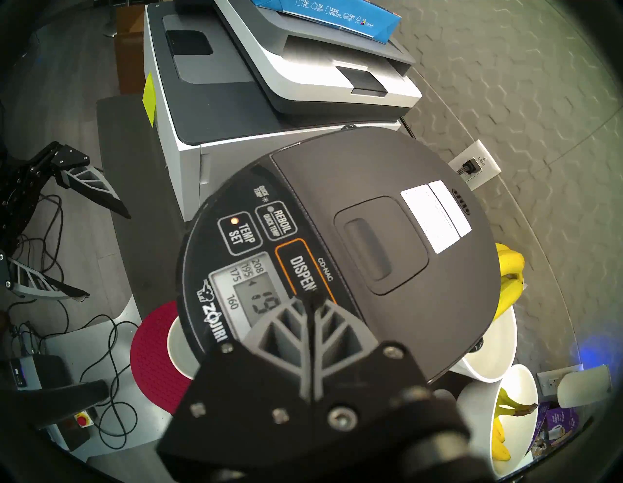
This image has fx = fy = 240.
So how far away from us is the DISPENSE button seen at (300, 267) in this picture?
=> ~12.8 centimeters
